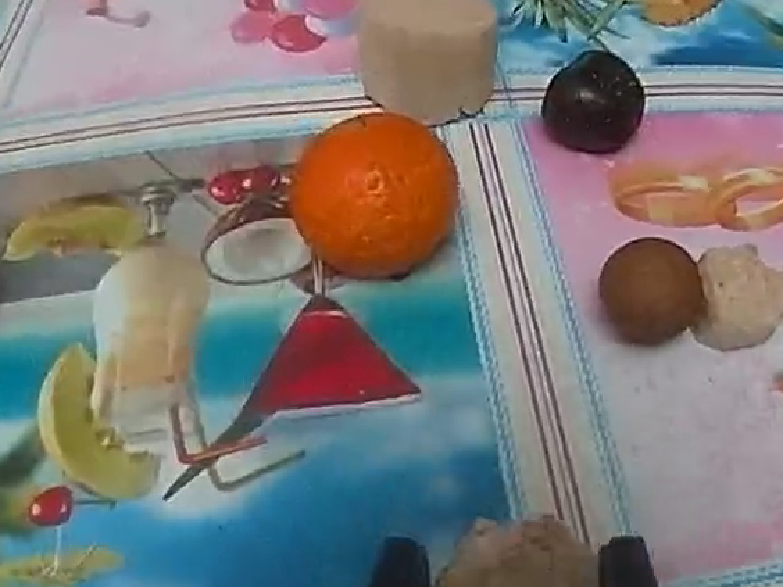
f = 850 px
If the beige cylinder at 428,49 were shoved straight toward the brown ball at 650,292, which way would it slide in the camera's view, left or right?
Right
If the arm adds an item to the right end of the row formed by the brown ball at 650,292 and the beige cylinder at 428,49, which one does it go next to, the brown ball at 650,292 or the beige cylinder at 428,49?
The brown ball
